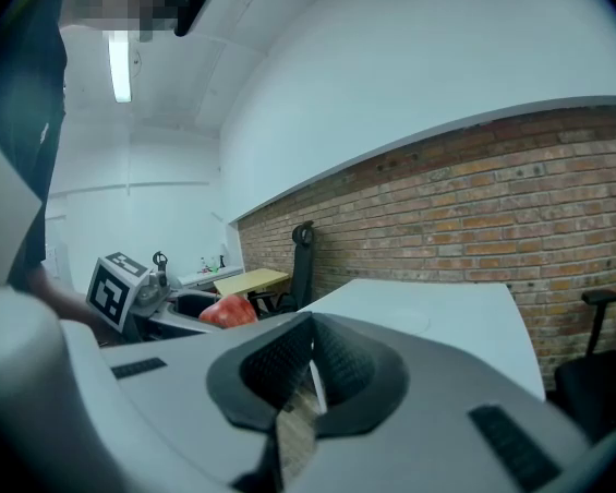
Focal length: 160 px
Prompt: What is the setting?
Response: An indoor room with tables and chairs

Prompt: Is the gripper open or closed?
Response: The gripper is closed, with its fingertips together.

Prompt: Work out which of the point at (196, 130) and the point at (311, 322) is closer to the camera.
Response: The point at (311, 322).

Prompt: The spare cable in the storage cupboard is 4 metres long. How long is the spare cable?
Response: 4 metres

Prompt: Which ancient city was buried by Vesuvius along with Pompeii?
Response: Herculaneum was buried along with Pompeii in AD 79.

Prompt: Need depth of the apple at (228, 311) from the camera.
Response: 0.196 meters.

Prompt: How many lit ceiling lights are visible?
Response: There is one lit ceiling light visible.

